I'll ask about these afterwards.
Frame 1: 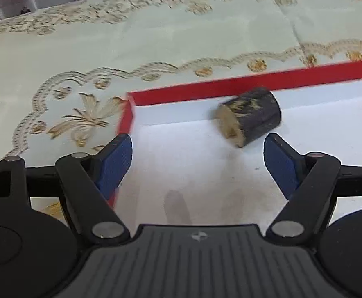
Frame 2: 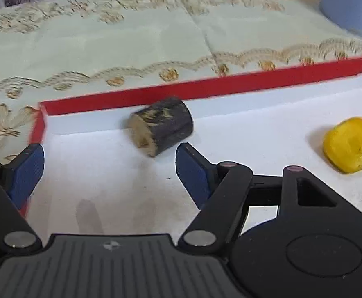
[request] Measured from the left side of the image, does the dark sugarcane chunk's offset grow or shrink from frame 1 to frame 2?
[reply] shrink
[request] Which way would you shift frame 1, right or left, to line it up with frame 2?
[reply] left
